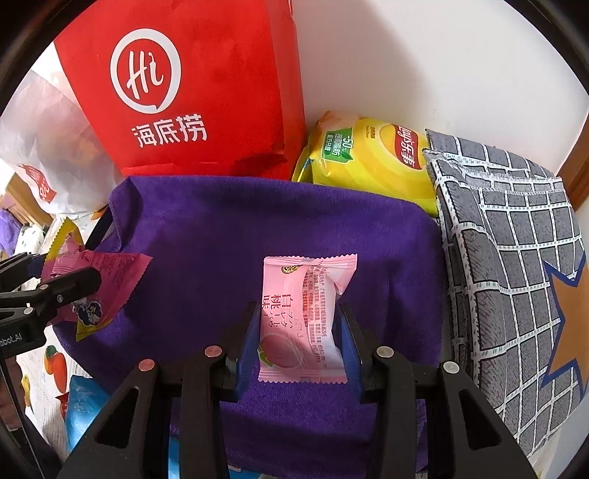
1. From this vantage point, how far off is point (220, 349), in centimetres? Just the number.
7.5
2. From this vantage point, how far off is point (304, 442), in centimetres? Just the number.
11.1
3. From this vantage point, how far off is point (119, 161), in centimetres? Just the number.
19.6
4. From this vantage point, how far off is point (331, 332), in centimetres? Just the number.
9.7
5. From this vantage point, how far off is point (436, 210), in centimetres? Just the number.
18.3
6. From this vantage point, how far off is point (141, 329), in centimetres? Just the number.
15.3
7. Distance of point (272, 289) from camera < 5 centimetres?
no
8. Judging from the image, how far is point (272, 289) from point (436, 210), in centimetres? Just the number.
16.9
